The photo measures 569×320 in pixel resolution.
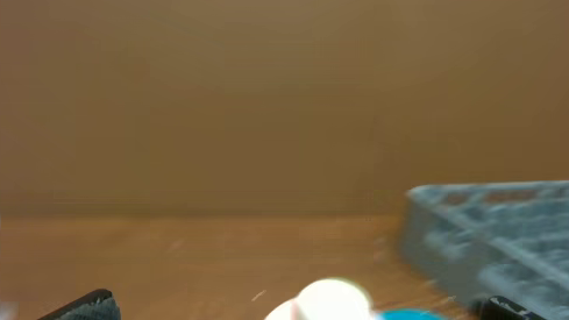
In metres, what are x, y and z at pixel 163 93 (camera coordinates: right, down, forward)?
(-0.179, -0.098, 0.574)

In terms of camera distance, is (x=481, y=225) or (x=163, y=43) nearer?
(x=163, y=43)

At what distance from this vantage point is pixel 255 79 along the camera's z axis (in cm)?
59.8

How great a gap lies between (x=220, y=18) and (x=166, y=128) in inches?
7.18

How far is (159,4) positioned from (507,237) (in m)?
0.654

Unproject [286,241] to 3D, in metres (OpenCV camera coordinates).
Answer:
(0.004, 0.128, 0.590)

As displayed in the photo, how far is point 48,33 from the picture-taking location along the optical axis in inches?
20.39

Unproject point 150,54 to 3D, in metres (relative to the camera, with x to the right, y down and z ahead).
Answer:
(-0.190, -0.150, 0.553)

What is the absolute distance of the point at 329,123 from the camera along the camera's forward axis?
2.132 feet

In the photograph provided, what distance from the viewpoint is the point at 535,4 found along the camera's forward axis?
0.675 metres

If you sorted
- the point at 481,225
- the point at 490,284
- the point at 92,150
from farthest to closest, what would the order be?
the point at 481,225, the point at 92,150, the point at 490,284

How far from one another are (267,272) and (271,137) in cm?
22.9

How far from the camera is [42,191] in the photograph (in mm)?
575

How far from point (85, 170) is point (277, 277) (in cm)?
33.4

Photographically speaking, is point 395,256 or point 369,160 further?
point 369,160

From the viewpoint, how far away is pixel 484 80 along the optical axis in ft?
2.289

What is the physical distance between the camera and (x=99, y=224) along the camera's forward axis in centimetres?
58.0

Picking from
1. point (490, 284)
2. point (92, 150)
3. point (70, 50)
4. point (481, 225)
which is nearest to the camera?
point (490, 284)

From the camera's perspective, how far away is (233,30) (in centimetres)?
56.9

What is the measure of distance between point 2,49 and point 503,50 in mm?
794

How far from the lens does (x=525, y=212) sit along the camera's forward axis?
0.664 meters

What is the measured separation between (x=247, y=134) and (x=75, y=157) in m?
0.258
